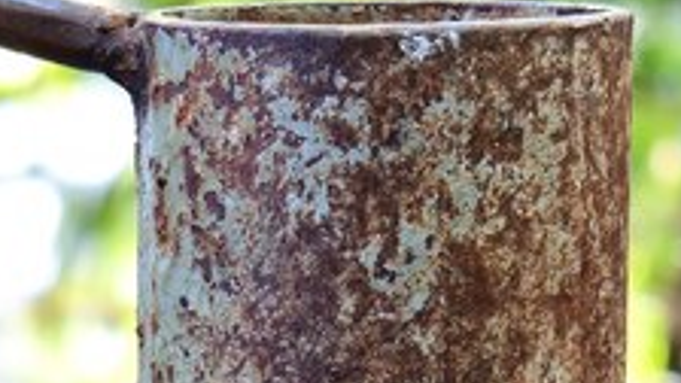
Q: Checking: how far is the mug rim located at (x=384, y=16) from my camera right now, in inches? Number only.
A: 28.5
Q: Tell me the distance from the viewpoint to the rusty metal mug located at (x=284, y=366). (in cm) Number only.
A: 67.7
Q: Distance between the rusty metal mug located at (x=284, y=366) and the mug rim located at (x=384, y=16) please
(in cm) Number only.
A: 8.0
